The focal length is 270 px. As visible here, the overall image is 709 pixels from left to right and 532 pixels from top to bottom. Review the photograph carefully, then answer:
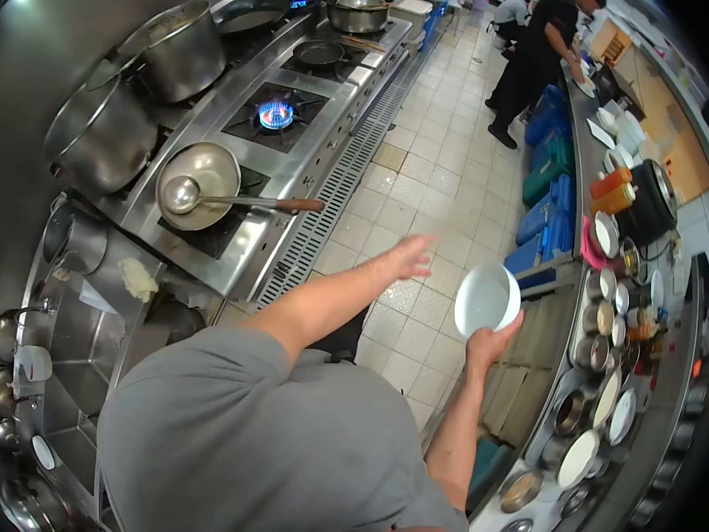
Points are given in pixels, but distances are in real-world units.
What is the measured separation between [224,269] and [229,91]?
0.758m

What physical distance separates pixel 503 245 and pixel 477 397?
5.320 ft

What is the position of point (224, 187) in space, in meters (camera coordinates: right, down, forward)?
(-0.404, -0.247, 0.762)

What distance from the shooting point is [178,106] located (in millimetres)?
753

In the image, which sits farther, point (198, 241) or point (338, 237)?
point (338, 237)

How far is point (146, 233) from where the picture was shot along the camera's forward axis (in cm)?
73.6

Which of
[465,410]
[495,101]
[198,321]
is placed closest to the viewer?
[465,410]

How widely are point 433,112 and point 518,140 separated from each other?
0.880 meters

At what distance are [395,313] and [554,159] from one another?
1.442m

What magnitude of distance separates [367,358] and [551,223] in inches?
49.68

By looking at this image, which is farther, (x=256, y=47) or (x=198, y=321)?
(x=198, y=321)

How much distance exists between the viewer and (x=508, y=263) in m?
1.632

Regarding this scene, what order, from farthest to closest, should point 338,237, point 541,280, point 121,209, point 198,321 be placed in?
point 338,237 → point 198,321 → point 541,280 → point 121,209

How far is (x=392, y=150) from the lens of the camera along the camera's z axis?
1.926 meters

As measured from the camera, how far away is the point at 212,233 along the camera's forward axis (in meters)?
0.761

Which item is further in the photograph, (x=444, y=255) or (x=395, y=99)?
(x=395, y=99)

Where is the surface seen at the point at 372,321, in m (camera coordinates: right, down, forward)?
(0.108, 0.325, 1.588)

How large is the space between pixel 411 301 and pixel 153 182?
148.3 cm

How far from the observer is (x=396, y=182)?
183.4cm

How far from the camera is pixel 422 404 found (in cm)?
151.2

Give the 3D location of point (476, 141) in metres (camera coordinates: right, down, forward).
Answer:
(1.083, -1.070, 2.037)

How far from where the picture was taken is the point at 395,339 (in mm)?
1571

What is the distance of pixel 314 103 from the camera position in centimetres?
91.4
